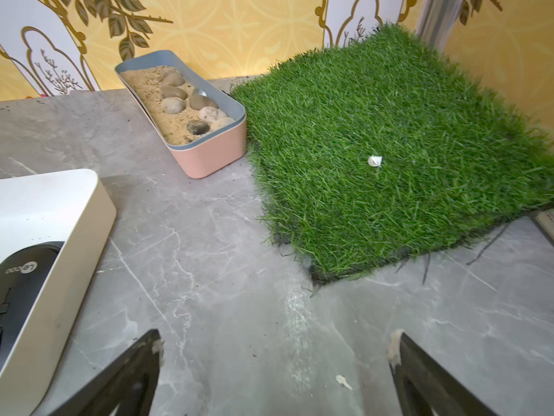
Prompt: Compute the up-down displacement of the small white scrap at (341, 378) from the gripper's pointing axis in the end effector's frame. Answer in centimeters. Answer in JSON. Positive means up.
Response: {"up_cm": -6.8}

Prompt: is the small white scrap at (341, 378) on the gripper's right side
Answer in JSON.
Response: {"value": true}

Prompt: How much farther forward along the tool axis is the small white scrap at (341, 378) than the fingertips, in centimeters? Answer in JSON.
Response: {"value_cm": 2.6}

